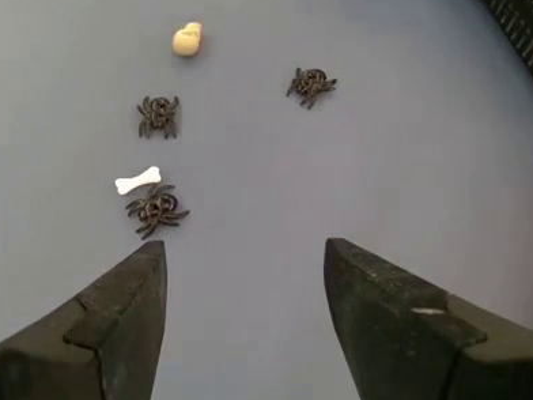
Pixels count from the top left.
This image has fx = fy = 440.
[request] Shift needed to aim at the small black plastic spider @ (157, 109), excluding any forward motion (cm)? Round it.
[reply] 4 left / 1 up
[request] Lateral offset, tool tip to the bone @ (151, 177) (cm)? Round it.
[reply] 4 left
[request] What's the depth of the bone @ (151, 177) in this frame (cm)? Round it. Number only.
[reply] 25
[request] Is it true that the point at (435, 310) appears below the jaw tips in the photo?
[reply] yes
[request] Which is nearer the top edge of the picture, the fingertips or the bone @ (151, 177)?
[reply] the bone @ (151, 177)
